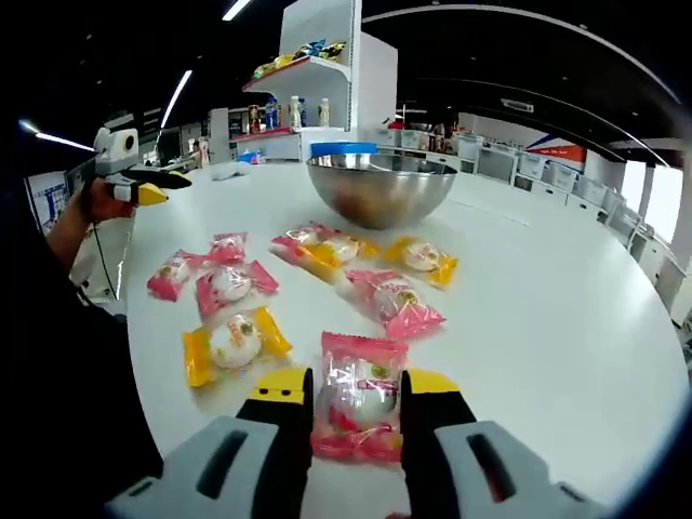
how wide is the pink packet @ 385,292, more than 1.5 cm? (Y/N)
Y
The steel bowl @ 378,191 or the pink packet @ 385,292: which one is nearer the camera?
the pink packet
